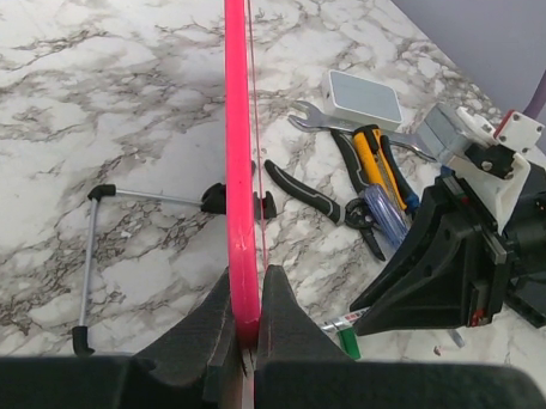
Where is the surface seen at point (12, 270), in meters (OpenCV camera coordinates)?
(-0.199, 0.051, 0.356)

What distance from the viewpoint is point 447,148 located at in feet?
0.89

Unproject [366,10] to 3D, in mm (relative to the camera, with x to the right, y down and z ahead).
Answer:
(156, -323, 783)

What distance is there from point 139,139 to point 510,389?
46.6 cm

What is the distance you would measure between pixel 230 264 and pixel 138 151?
0.38 m

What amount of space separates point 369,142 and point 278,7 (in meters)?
0.27

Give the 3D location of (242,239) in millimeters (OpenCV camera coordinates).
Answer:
(-6, 8, 100)

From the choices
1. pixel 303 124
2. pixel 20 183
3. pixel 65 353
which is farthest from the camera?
pixel 303 124

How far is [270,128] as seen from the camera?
1.787ft

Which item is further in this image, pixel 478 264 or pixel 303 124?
pixel 303 124

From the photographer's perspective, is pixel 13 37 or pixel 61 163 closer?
pixel 61 163

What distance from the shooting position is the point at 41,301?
35.2cm

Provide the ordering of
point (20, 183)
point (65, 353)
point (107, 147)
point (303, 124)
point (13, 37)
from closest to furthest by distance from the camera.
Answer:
point (65, 353) → point (20, 183) → point (107, 147) → point (13, 37) → point (303, 124)

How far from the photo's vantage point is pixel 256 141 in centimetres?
52.4

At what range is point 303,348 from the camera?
0.273ft

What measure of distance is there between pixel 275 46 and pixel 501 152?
1.427 feet

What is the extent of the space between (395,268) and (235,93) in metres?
0.26

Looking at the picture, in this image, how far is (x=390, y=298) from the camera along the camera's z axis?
1.112 feet

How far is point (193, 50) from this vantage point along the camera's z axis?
0.57 metres

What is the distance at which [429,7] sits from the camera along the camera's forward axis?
827mm

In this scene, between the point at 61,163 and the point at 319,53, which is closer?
the point at 61,163

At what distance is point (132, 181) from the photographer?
0.44 meters

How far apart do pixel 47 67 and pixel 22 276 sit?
0.23m
